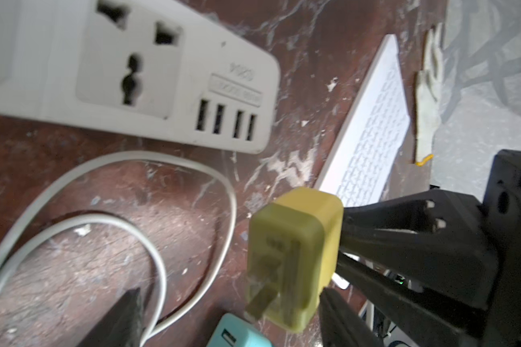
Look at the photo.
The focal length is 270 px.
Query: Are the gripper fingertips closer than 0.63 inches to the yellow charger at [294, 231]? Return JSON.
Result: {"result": false}
